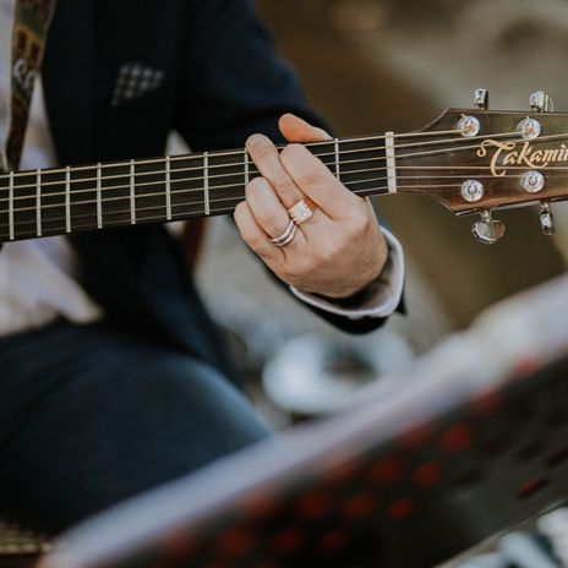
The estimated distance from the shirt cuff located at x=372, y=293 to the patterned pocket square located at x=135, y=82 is 27.7 cm.
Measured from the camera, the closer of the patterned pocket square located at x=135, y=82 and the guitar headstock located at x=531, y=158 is the guitar headstock.
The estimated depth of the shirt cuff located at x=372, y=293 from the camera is 101.2 cm.
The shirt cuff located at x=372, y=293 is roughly 7.2 cm across.
